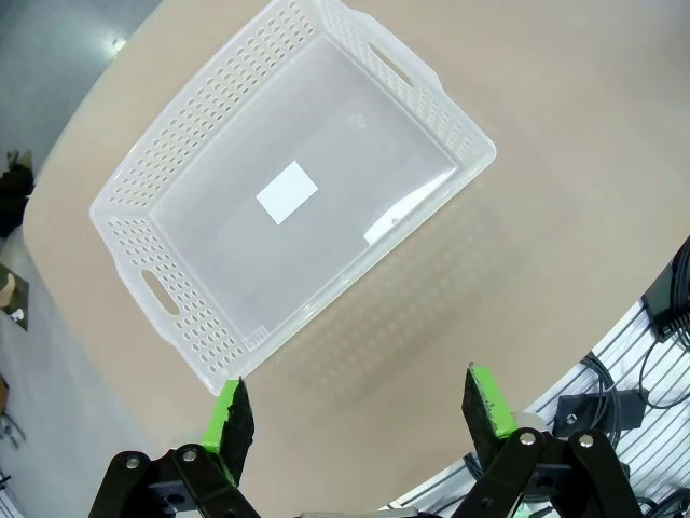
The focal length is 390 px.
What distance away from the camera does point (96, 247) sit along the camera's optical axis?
15.55 inches

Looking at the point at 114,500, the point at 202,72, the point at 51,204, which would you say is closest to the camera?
the point at 114,500

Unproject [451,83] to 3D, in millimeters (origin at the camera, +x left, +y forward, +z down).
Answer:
(-94, 312, -160)

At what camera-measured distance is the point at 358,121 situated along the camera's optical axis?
0.331 meters

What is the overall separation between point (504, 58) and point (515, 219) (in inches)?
5.84

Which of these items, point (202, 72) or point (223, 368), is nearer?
point (202, 72)

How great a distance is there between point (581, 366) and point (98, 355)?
610 millimetres

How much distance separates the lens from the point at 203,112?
12.44 inches

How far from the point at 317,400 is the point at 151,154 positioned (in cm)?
27.5

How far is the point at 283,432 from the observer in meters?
0.369

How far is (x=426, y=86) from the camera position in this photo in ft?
0.838

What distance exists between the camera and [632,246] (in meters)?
0.294

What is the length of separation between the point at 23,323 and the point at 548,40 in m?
1.978

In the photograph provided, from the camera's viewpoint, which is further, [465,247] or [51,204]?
[51,204]

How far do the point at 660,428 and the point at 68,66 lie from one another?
2.352 meters

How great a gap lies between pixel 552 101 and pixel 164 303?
43.2 centimetres

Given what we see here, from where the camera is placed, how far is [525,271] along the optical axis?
12.41 inches

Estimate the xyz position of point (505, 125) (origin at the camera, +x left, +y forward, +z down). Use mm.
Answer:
(-140, 307, -121)

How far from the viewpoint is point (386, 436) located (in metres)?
0.350

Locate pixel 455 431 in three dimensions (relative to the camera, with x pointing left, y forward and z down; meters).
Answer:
(-0.105, 0.338, 0.158)

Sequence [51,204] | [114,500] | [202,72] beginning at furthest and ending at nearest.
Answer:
[51,204], [202,72], [114,500]

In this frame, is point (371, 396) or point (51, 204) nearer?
point (371, 396)

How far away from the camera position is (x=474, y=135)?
25.1 cm
